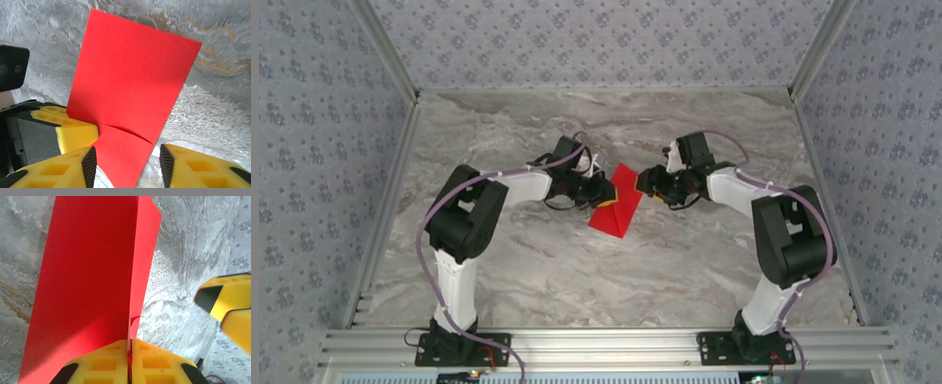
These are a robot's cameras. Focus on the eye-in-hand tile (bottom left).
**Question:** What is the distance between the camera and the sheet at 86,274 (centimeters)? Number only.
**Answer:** 9.2

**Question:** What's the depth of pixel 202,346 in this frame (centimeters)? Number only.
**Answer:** 46.3

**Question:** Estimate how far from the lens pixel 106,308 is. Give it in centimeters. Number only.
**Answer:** 11.1

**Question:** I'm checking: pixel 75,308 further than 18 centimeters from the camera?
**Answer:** No.

